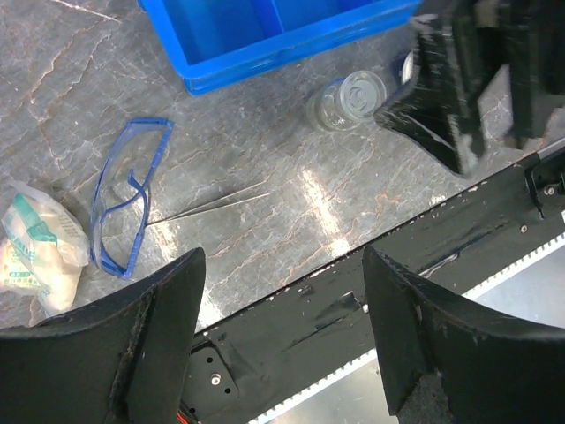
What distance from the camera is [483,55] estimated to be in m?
0.135

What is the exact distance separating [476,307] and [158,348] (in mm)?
84

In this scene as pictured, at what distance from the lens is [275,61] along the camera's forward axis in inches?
12.50

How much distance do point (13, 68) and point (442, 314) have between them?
368 millimetres

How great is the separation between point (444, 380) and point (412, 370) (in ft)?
0.063

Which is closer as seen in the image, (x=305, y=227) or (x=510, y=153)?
(x=305, y=227)

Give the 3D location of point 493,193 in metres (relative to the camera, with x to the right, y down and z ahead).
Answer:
(0.245, -0.024, 0.407)

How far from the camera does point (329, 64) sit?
34.6 centimetres

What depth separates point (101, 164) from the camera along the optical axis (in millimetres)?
312

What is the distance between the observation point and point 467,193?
1.311 feet

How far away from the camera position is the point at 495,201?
40.9 cm

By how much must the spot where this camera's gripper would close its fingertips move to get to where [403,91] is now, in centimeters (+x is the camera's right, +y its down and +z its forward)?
(6.4, -8.4, 3.5)

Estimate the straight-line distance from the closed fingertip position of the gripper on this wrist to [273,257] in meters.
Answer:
0.211

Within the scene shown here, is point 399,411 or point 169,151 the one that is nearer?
point 399,411

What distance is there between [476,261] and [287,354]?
0.814 ft

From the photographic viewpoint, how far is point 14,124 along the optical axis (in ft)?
0.960

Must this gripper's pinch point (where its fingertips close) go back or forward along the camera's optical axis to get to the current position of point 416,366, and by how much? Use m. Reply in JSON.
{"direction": "back", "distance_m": 0.061}

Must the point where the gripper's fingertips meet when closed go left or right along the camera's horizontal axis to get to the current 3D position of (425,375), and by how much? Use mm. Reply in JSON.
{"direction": "right", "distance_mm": 35}

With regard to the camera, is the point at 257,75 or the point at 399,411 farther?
the point at 257,75

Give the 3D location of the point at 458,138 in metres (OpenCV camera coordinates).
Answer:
(0.082, -0.036, 0.166)

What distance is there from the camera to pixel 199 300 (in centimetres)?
13.9

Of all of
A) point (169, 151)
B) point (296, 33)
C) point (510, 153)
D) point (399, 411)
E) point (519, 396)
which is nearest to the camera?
point (519, 396)

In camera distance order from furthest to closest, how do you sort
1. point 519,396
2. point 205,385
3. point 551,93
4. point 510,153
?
1. point 510,153
2. point 205,385
3. point 551,93
4. point 519,396

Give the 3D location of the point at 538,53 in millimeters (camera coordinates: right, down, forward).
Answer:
(95, -60, 129)

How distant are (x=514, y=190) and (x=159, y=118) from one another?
15.98 inches

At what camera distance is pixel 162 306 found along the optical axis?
0.323 feet
